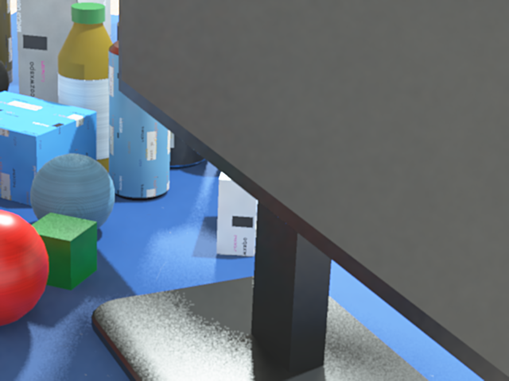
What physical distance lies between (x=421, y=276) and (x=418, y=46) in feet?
0.363

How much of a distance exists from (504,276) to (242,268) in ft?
1.349

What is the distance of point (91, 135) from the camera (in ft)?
3.405

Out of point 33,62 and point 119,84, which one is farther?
point 33,62

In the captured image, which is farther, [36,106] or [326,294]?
[36,106]

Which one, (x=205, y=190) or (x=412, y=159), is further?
(x=205, y=190)

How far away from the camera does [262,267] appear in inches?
29.51

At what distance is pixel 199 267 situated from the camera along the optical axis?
0.895 metres

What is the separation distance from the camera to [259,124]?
0.704 meters

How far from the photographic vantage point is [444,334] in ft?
1.812

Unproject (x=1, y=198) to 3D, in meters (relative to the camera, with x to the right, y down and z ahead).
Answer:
(-0.218, 0.007, 1.009)

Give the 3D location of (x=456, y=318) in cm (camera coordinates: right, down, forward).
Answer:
(9.3, 5.9, 54.0)

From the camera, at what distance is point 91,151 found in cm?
104.4

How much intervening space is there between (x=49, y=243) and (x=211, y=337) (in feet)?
0.494

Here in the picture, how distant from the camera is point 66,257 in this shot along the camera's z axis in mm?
841

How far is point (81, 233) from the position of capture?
84.9 cm

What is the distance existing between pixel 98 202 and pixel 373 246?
360 mm
